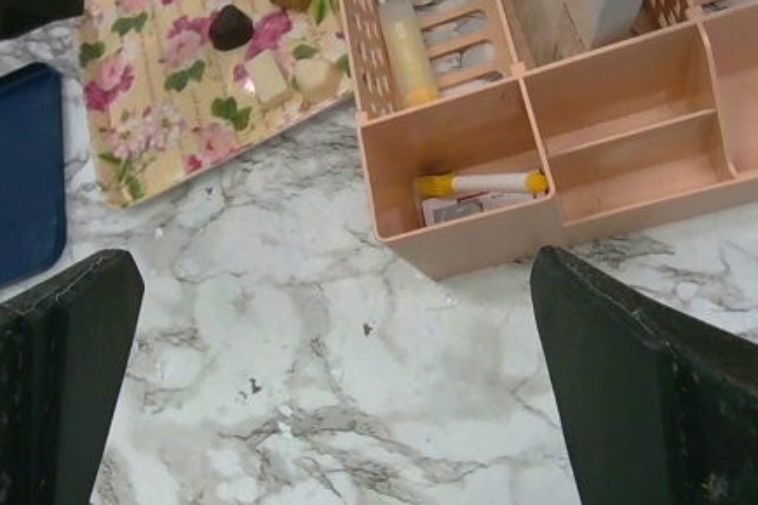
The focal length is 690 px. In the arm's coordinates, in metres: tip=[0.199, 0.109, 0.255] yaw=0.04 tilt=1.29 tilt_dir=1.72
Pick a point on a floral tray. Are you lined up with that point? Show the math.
Floral tray: at (173, 110)
Going straight down, the gripper lands at: (516, 380)
Gap right in the picture: about -0.229 m
Gap up in the picture: about 0.202 m
Picture right, in the arm's axes = (cos(yaw), sin(yaw)) = (cos(0.04), sin(0.04)) = (0.999, 0.040)
Picture up, in the arm's axes = (-sin(yaw), cos(yaw)) = (-0.040, 0.999)
Move = gap right * picture right + gap up * picture up = -0.229 * (0.999, 0.040) + 0.202 * (-0.040, 0.999) = (-0.237, 0.193) m
New position = tip + move = (0.199, 0.109) + (-0.237, 0.193) = (-0.038, 0.302) m
Distance to move = sqrt((-0.237)^2 + 0.193^2) = 0.306 m
Lined up (within 0.02 m)? 0.306 >= 0.02, so no
